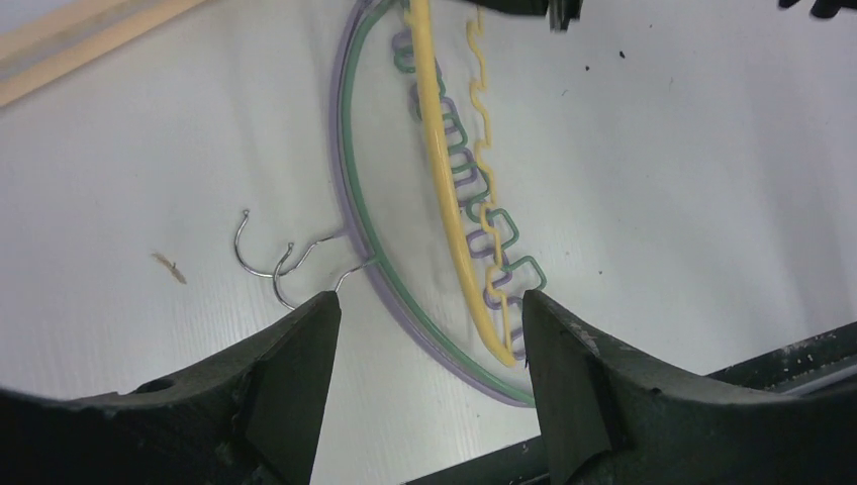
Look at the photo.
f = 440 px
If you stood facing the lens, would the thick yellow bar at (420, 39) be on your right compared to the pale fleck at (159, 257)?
no

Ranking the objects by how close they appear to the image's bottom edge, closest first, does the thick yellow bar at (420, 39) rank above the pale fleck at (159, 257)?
no

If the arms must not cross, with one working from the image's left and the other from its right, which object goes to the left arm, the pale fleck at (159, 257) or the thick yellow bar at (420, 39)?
the pale fleck

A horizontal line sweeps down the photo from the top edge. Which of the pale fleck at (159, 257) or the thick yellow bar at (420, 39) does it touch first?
the thick yellow bar

